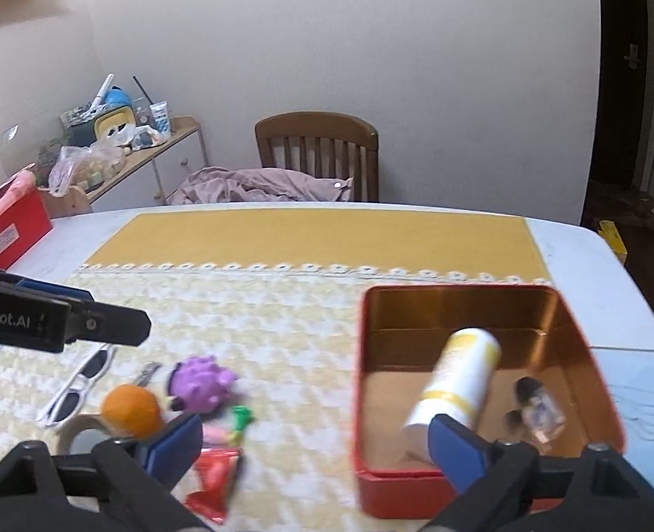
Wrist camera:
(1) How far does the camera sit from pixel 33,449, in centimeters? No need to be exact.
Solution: 7
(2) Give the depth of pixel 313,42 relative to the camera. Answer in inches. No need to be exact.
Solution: 44
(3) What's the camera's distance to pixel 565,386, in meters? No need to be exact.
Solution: 0.31
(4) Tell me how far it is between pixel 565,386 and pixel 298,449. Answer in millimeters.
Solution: 235
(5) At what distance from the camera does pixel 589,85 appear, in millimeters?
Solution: 999
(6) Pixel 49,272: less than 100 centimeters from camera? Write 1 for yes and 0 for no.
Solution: 1
